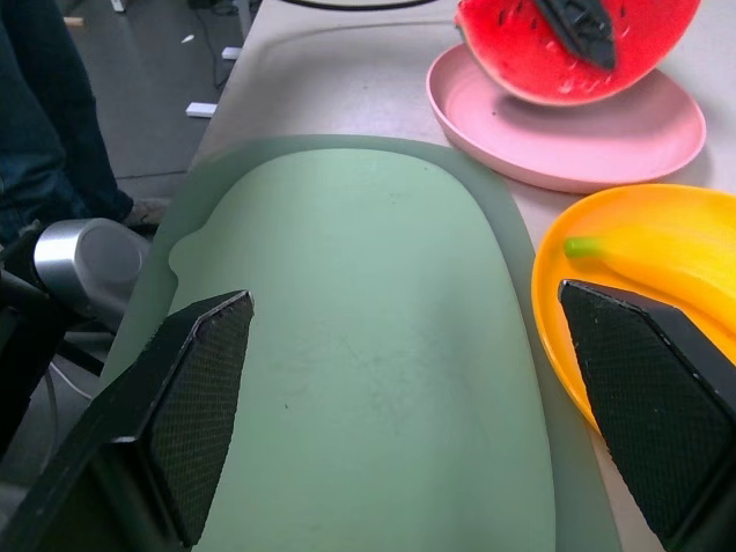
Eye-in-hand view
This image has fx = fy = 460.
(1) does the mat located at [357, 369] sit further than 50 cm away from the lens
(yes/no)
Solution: no
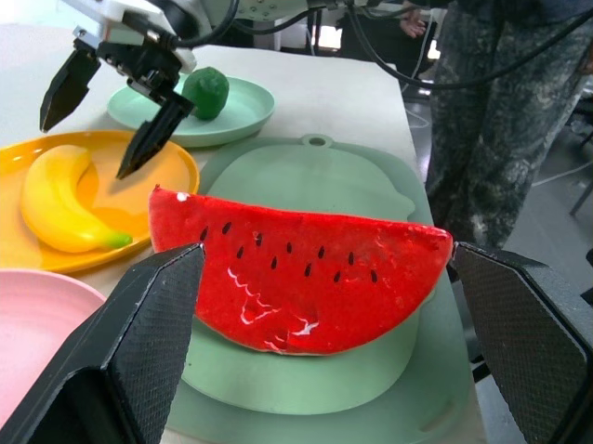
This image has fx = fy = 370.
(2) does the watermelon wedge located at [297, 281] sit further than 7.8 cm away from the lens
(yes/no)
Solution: yes
